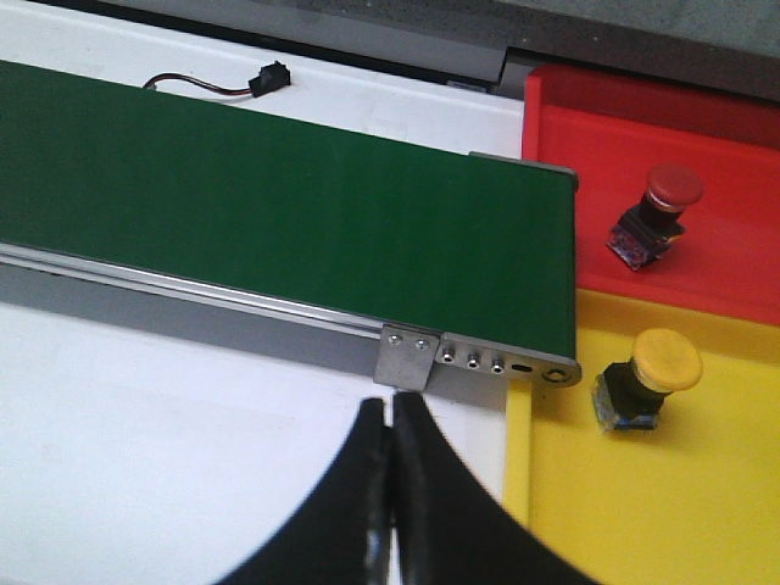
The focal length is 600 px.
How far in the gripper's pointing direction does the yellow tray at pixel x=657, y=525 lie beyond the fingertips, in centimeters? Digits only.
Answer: 18.0
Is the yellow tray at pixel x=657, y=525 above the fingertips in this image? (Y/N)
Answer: N
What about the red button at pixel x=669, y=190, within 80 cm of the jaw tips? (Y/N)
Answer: Y
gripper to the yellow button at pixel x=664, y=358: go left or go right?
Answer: right
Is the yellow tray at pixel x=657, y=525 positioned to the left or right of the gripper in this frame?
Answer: right
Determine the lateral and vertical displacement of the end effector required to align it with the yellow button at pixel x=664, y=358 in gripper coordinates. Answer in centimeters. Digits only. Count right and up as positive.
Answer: (14.8, -8.7)
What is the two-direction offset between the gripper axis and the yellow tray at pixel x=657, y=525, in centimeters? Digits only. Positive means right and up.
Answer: (15.2, -18.5)
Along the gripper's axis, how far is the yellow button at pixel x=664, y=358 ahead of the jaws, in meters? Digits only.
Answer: 0.198
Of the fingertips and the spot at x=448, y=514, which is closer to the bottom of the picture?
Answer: the spot at x=448, y=514
